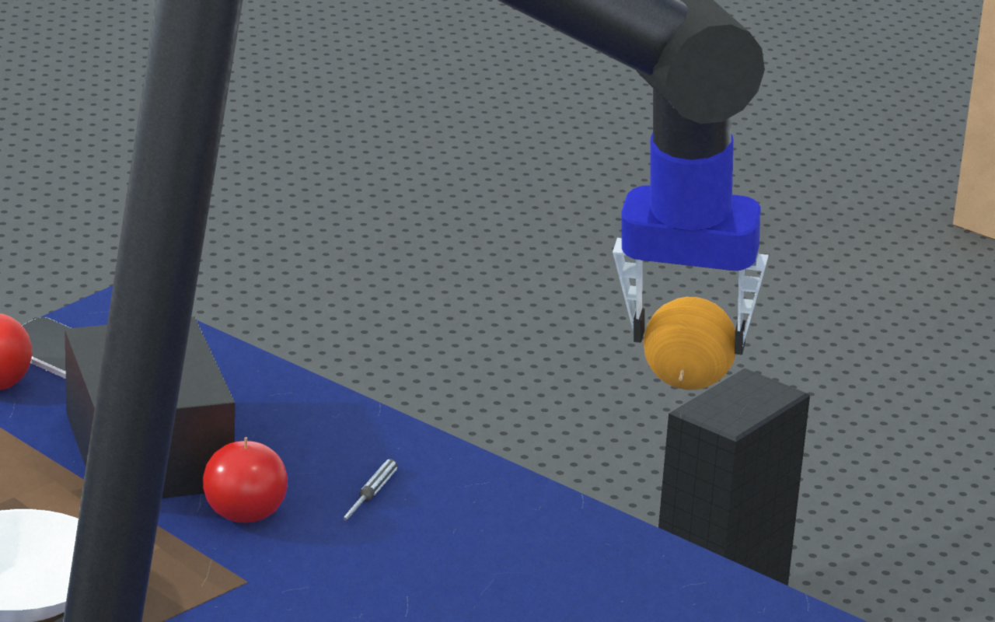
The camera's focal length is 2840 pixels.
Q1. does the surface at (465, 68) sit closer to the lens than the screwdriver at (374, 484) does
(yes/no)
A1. no

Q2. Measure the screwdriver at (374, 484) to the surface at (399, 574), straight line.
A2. 0.13 meters

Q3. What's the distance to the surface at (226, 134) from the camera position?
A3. 5.14 meters

